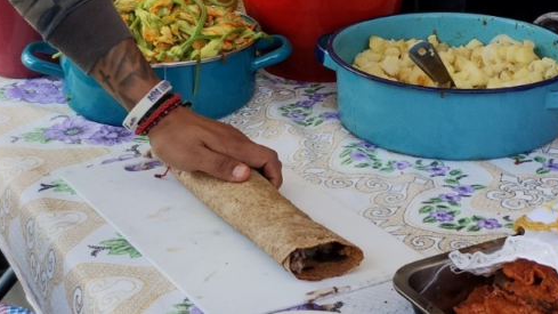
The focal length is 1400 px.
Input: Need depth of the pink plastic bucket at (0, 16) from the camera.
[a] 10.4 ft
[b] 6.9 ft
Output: b
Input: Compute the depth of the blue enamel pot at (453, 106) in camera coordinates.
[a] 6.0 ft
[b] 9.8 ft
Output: a
